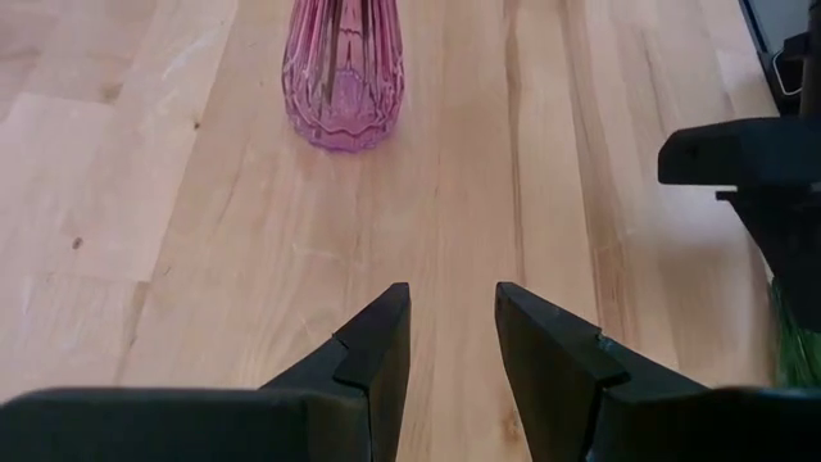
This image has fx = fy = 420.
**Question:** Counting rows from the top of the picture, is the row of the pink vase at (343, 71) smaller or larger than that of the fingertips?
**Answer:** smaller

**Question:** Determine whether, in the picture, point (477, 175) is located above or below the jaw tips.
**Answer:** above

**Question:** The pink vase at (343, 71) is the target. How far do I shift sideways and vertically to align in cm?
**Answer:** left 4.5 cm; up 6.2 cm

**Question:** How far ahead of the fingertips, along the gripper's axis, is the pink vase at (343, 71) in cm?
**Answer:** 12.3 cm

